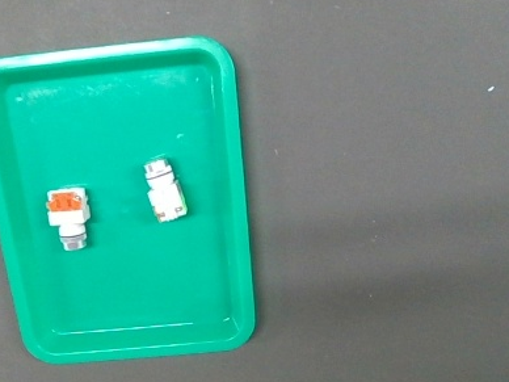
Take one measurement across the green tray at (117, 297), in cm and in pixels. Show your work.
Physical span ≈ 33.0 cm
Edge pixels: (99, 48), (127, 358)
Span in the image = √((127 − 99)² + (358 − 48)²) = 311 px
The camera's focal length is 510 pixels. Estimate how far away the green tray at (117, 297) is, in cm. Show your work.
Depth = focal length × physical span / span in the image = 510 × 33.0 / 311 = 54.1 cm
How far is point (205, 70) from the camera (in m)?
0.51
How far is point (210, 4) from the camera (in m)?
0.50
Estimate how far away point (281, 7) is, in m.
0.50
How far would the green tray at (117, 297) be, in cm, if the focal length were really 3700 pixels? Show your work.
Depth = focal length × physical span / span in the image = 3700 × 33.0 / 311 = 392.6 cm
